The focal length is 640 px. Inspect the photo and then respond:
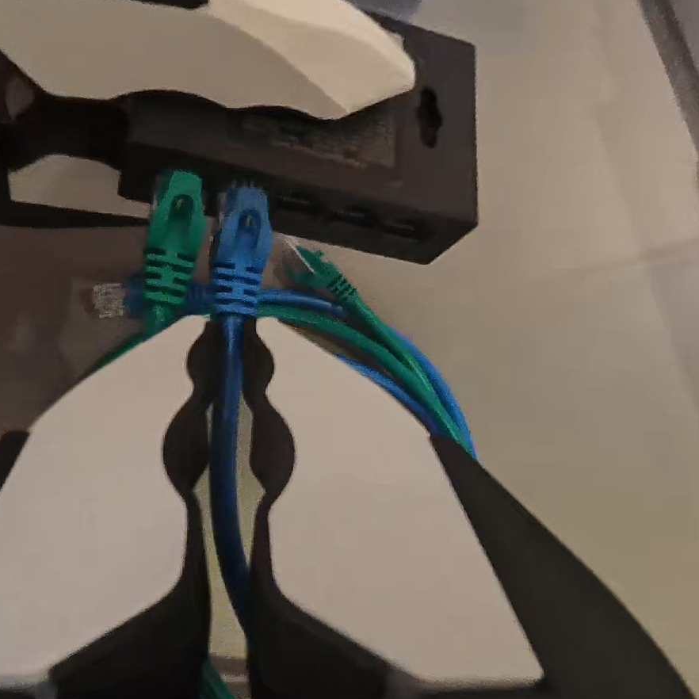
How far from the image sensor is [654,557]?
312mm

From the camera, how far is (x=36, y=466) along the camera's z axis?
3.19 inches

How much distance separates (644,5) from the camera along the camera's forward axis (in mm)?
417

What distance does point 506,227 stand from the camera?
32.5 centimetres

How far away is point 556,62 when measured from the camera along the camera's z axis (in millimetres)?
370

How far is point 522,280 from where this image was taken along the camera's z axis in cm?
32.1

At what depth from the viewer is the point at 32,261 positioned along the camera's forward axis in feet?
0.71

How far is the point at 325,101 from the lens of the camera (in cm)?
14.0

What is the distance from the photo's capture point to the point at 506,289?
12.38 inches
